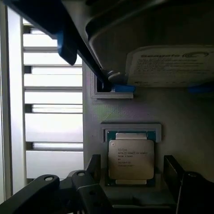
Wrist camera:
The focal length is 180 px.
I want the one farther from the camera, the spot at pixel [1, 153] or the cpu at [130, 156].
The spot at pixel [1, 153] is deeper.
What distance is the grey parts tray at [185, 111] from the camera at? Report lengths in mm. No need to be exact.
I'd say 164 mm.
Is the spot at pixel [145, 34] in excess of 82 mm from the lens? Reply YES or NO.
NO.
